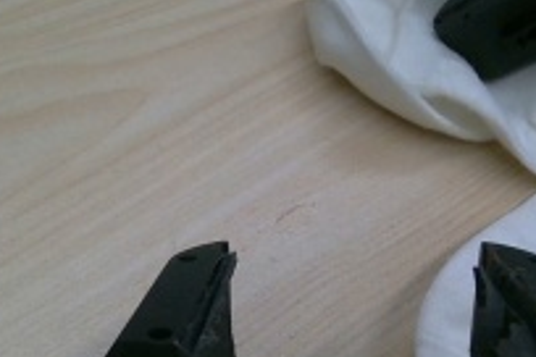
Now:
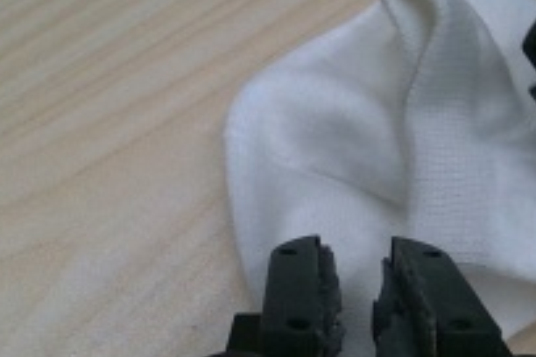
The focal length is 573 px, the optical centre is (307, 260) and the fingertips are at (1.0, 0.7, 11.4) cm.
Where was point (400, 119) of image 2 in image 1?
[397, 16]
